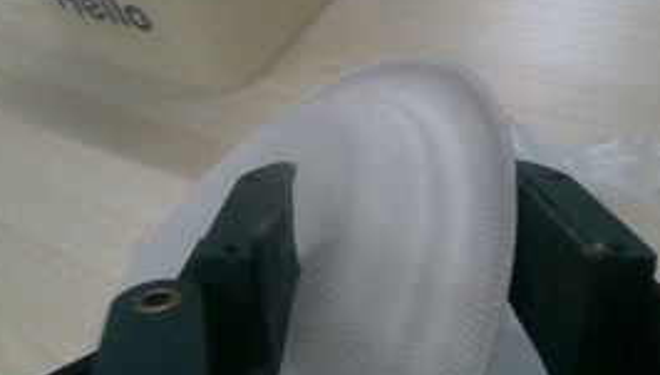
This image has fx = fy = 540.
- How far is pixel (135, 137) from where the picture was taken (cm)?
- about 27.7 cm
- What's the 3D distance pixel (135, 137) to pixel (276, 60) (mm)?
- about 86 mm
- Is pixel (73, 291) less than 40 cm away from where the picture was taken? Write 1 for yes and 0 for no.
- 1
